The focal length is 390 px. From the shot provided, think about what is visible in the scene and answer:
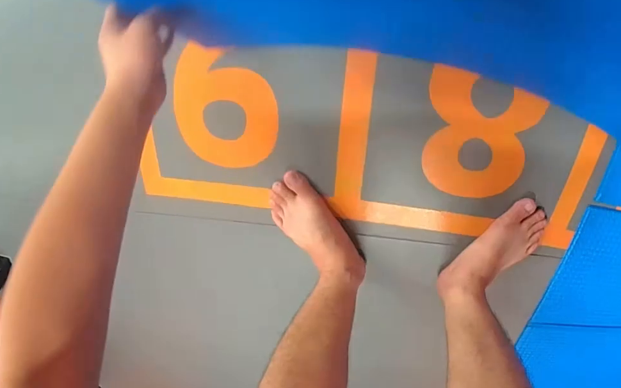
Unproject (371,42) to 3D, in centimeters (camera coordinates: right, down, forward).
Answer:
(7.5, -20.7, 50.3)

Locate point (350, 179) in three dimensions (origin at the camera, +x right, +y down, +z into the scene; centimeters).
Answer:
(6.5, -2.3, 63.8)

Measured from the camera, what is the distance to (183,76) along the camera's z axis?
0.582 m

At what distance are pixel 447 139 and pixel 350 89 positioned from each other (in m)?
0.158

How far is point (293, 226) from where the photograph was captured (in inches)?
26.59

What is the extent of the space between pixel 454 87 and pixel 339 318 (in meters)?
0.373

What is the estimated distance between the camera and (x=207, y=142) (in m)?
0.652

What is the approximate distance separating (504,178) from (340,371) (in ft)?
1.268

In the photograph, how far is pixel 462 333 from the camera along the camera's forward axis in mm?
523

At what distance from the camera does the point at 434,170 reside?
57.8 cm

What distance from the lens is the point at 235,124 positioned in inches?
24.34

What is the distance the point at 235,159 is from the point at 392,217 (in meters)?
0.285

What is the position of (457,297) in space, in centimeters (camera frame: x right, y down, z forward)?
(23.8, 16.7, 59.3)

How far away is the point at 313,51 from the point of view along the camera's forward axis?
0.529 metres

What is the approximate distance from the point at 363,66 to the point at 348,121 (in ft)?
0.289

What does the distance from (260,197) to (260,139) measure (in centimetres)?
11.0

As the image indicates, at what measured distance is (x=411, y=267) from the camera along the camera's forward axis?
4.643 ft

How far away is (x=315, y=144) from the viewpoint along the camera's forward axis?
23.95 inches
